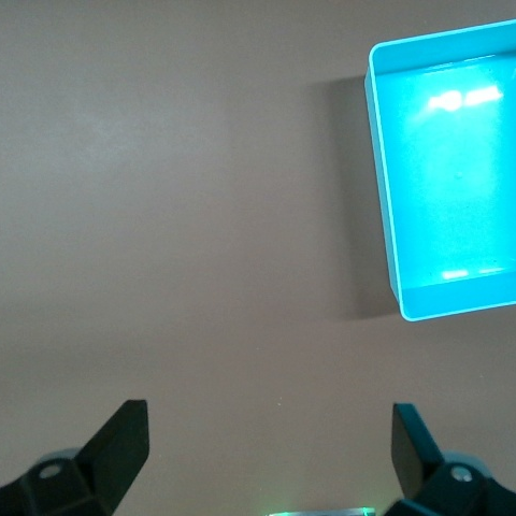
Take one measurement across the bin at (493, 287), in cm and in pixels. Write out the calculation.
Actual size ≈ 32.7 cm
Edges: (474, 27), (510, 304)
Size in pixels = √((510 - 474)² + (304 - 27)²) = 279 px
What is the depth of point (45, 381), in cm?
63.4
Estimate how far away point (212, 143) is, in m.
0.571
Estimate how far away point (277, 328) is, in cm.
62.1
